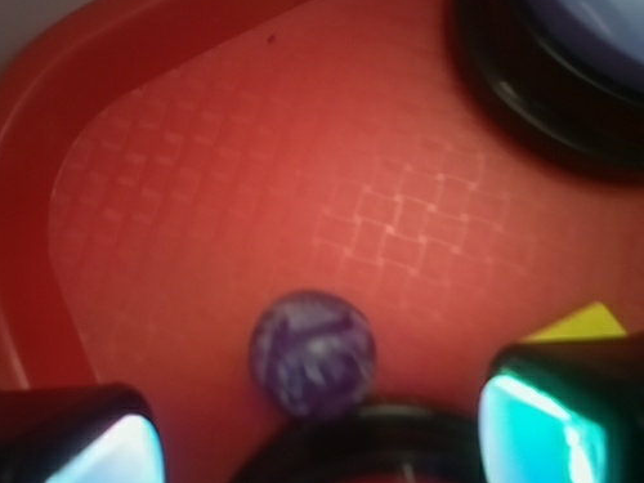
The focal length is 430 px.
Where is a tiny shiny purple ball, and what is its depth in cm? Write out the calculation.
Pixel: (312, 354)
Endpoints: (312, 291), (312, 419)
Size in the image = 419 - 291 = 128 px
Real size ≈ 2.7 cm
Depth = focal length · real size / size in the image = 430 · 2.7 / 128 = 9.1 cm
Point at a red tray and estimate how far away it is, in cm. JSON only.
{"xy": [251, 126], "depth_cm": 11.9}
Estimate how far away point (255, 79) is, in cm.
12.1
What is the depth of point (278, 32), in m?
0.12
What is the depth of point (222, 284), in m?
0.11
